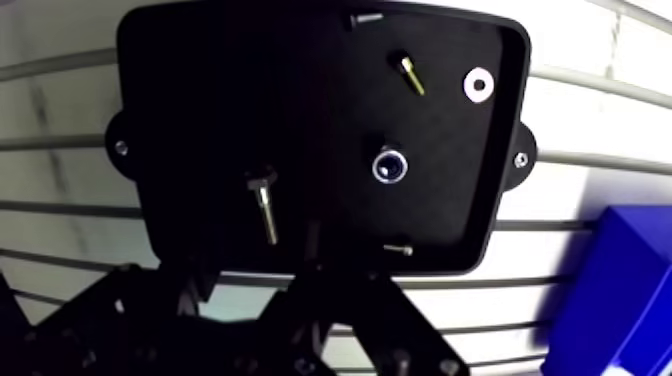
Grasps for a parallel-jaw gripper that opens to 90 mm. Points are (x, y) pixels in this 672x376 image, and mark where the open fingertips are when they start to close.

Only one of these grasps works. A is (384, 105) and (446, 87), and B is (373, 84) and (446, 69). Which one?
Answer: B

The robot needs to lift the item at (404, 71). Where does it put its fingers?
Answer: [[378, 86], [440, 67]]

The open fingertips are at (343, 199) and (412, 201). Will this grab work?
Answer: No

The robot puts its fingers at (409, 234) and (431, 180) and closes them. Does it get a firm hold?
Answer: No

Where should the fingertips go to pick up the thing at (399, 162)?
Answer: [[350, 170], [423, 145]]

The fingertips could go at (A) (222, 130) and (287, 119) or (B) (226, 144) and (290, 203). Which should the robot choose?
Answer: B

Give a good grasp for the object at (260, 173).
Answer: [[253, 149], [265, 197]]

